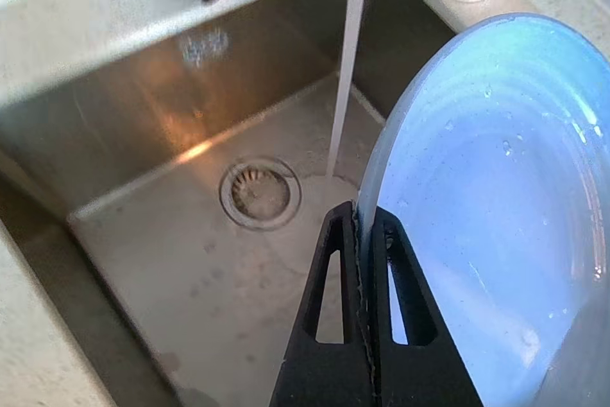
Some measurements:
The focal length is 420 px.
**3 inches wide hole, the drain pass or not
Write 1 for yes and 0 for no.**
0

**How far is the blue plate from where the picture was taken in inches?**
8.6 inches

